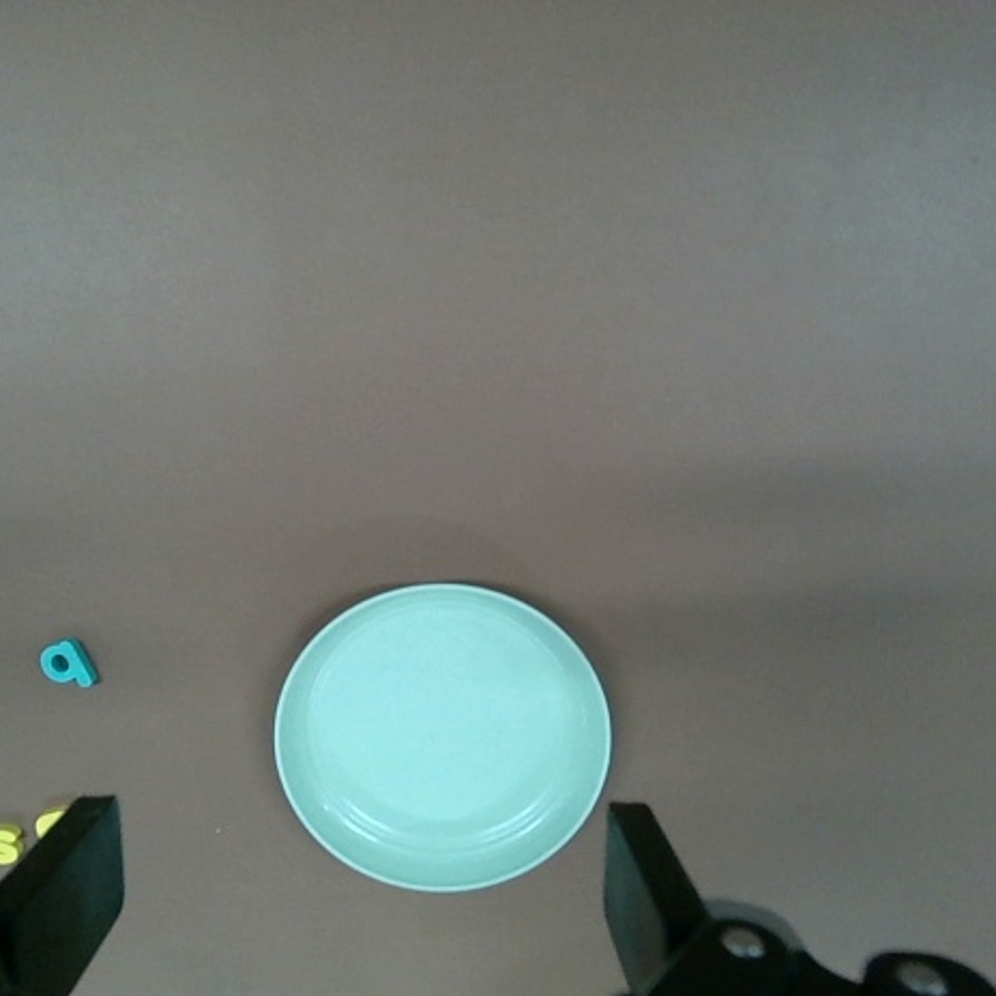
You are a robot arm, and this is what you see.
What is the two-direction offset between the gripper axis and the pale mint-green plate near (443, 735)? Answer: 2.5 centimetres to the right and 11.2 centimetres down.
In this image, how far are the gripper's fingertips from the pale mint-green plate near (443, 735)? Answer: 35.3 centimetres.
